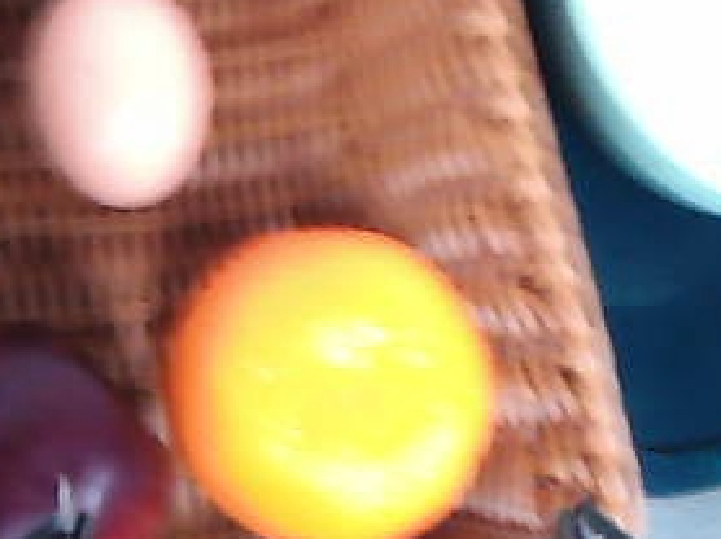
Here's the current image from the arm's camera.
Input: Say how far the surface at (307,172) is from the surface at (24,278). In mm, please. Return JSON.
Output: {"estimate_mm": 85}
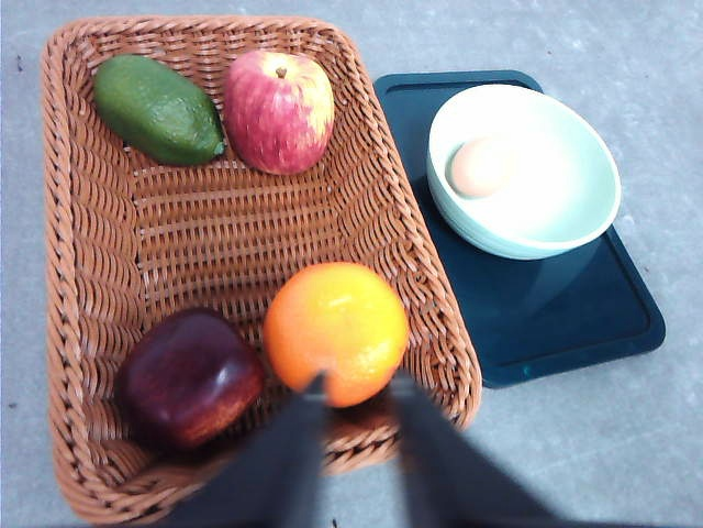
Input: Say how far the surface at (366,355) is from the surface at (144,245). In mm, please. Return JSON.
Output: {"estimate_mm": 163}
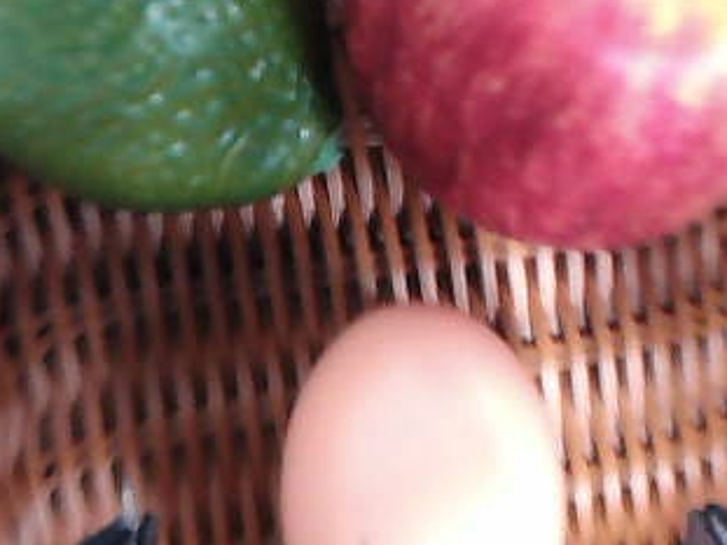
Input: Say how far the surface at (683,12) is from the surface at (248,78). In mm, please. Return JSON.
Output: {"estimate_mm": 58}
